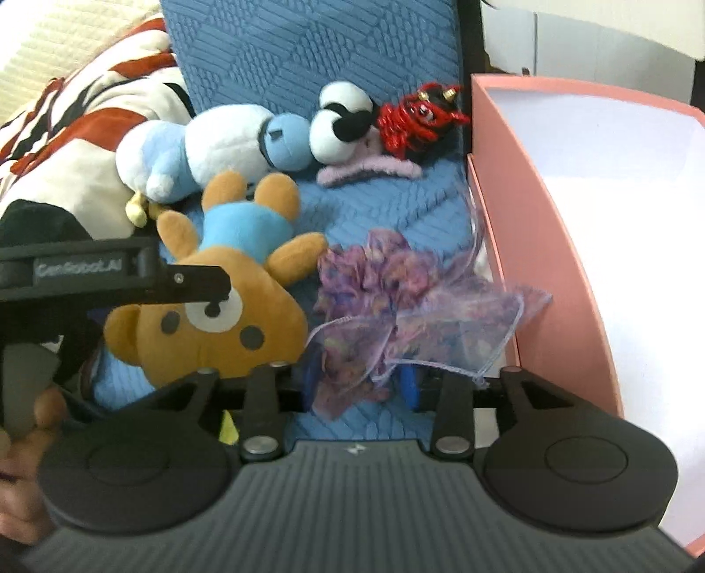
The spot at (285, 150) appears at a camera distance of 33 centimetres.
The spot at (457, 168) appears at a camera distance of 32 centimetres.
The spot at (499, 22) appears at a camera distance of 67 centimetres.
The spot at (127, 107) appears at a camera distance of 34 centimetres.
